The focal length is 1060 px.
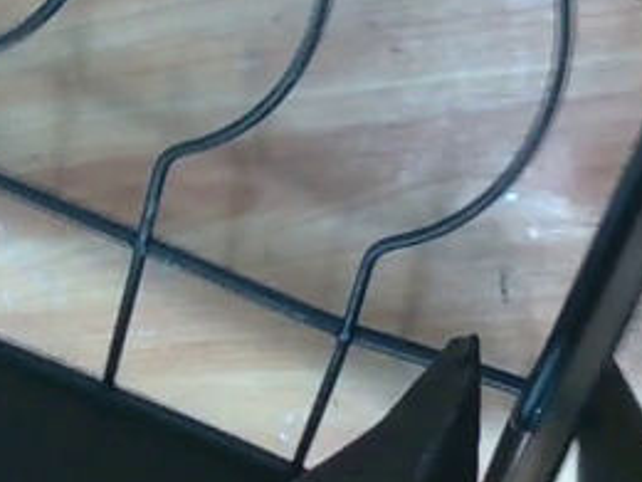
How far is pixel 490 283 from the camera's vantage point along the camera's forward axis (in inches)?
7.26

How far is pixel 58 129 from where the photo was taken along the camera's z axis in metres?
0.209

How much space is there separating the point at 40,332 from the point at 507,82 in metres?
0.114

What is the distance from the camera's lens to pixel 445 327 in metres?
0.192

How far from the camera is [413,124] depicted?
0.178m

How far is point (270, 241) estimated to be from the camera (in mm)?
199

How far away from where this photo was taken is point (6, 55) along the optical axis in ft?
0.676

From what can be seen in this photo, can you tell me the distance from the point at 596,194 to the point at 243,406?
8.7cm

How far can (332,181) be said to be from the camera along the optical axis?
189mm

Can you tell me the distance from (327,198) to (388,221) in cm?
1.2

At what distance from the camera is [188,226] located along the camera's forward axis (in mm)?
205

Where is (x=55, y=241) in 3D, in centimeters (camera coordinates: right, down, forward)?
(-4.9, 0.0, 22.0)

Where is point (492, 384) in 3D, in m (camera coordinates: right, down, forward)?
(0.031, 0.026, 0.191)

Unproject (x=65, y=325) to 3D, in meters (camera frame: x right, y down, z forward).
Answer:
(-0.049, 0.017, 0.228)

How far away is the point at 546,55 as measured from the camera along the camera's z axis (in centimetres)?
16.3
